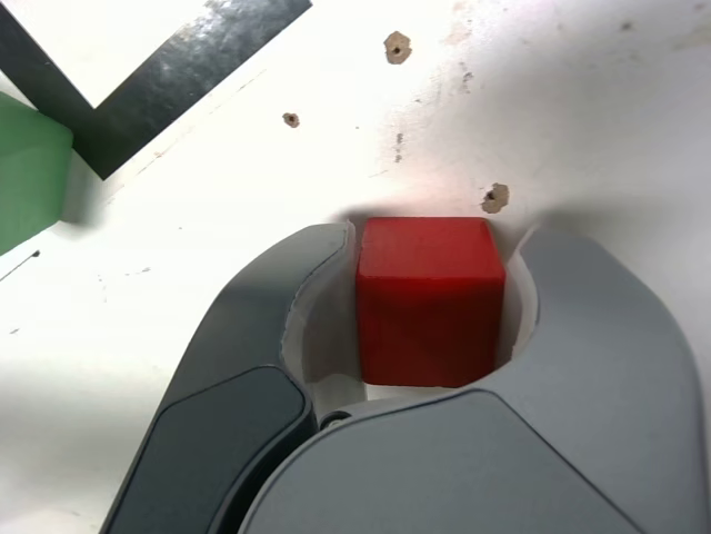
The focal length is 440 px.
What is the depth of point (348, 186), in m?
0.148
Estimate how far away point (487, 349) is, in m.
0.119
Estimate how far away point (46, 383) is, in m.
0.222
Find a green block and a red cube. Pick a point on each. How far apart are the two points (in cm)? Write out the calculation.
Green block: at (36, 145), depth ≈ 13.7 cm
Red cube: at (430, 277), depth ≈ 11.3 cm
Offset in the image plane ≈ 12.8 cm
Depth offset = 13.7 − 11.3 = 2.4 cm
Distance = √(offset in the image plane² + depth offset²) = √(12.8² + 2.4²) = 13.0 cm
